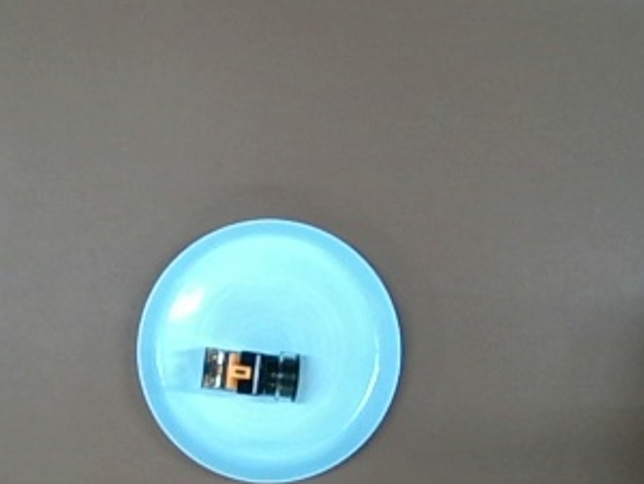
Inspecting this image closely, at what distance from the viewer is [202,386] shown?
1.930ft

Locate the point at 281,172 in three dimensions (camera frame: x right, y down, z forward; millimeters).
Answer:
(-31, -50, 618)

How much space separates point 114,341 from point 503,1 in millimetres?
381

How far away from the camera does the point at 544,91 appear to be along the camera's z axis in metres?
0.638

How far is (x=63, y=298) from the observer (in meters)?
0.596

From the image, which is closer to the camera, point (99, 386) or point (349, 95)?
point (99, 386)

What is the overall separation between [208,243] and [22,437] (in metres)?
0.198

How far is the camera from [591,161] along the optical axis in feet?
2.080

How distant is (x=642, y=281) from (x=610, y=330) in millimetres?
43

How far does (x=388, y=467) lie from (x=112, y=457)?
202 mm

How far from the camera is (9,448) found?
57.9cm

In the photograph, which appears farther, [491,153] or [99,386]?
[491,153]

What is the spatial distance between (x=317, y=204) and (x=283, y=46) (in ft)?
0.395

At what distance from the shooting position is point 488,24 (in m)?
0.642

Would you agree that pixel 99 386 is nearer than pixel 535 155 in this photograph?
Yes

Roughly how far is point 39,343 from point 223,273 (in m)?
0.146

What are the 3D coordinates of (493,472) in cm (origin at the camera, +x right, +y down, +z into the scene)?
(12.3, 16.7, 60.1)

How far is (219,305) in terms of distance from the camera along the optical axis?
1.955ft

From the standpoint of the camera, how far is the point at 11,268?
0.596 metres

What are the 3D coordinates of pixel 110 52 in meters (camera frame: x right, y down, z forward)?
(-0.158, -0.140, 0.621)

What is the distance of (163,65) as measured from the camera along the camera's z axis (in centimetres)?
62.2
